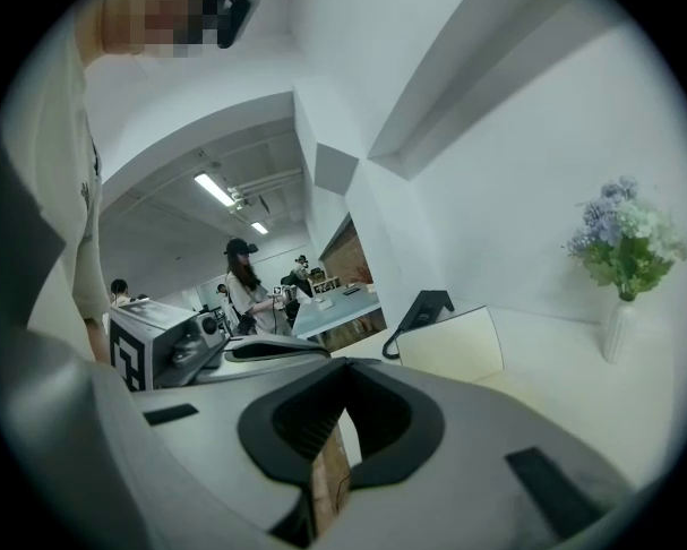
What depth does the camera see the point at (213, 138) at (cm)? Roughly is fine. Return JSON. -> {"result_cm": 76}
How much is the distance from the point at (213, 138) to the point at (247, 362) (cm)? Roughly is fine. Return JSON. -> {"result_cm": 136}
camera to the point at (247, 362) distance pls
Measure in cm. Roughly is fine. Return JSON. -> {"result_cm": 12}
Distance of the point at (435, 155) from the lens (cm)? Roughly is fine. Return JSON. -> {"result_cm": 49}
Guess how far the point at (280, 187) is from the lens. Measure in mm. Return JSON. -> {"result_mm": 2734}
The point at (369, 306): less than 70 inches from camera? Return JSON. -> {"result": true}
